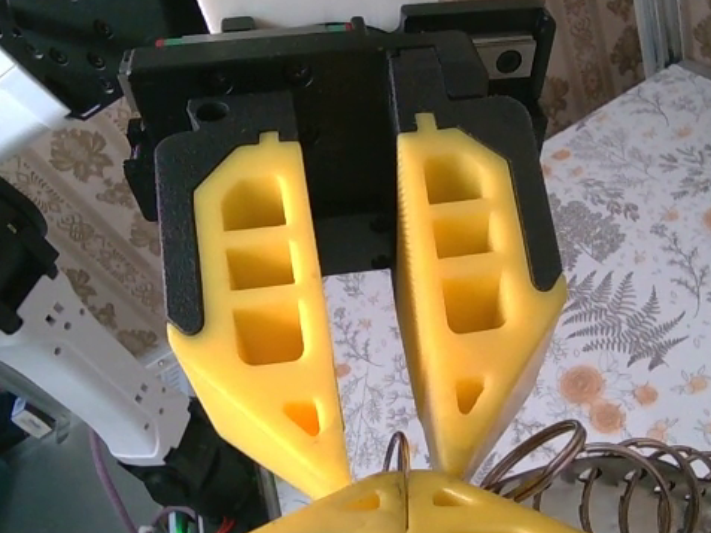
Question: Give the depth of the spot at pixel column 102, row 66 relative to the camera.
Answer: 20.3 centimeters

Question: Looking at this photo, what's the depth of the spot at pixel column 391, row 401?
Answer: 62.1 centimeters

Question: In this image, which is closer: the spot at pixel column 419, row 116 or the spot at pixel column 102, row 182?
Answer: the spot at pixel column 419, row 116

